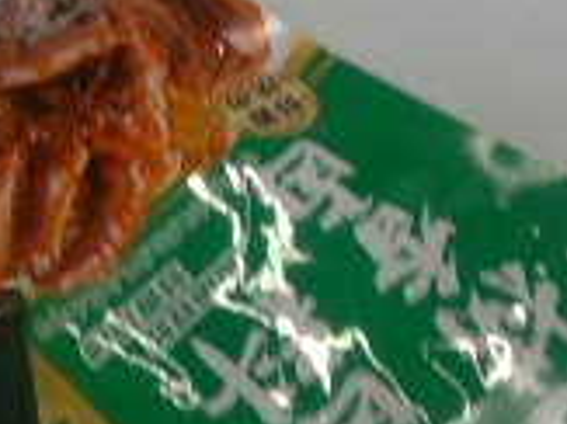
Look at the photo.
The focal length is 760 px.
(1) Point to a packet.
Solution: x=342, y=359
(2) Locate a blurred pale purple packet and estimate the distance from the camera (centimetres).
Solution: Not in frame.
